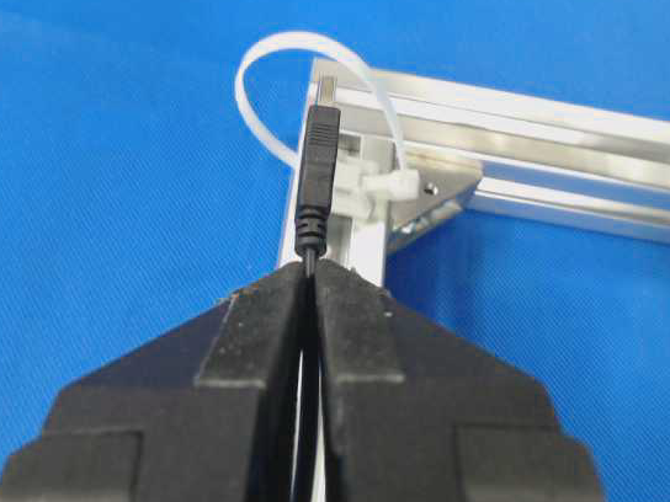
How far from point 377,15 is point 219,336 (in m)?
0.202

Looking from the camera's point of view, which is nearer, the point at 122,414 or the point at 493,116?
the point at 122,414

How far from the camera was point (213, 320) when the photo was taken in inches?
4.31

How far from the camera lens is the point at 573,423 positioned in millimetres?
217

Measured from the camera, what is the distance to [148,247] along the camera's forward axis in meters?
0.227

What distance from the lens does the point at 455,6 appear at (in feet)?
0.936

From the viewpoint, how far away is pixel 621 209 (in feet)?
0.783

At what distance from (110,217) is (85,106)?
0.042 m

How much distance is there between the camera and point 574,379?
0.732ft

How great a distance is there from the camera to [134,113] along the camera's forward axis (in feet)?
0.815

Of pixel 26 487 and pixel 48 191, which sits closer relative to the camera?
pixel 26 487

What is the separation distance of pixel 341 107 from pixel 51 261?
93mm

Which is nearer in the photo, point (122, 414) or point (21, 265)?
point (122, 414)

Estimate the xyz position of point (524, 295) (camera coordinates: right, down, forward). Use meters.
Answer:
(0.055, 0.013, 0.234)

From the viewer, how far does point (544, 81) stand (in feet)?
0.895

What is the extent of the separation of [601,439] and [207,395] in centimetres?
16.4

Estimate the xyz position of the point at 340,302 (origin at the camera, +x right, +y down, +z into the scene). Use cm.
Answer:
(0.1, 0.8, 11.9)

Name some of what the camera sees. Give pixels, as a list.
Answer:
- wire (318, 176)
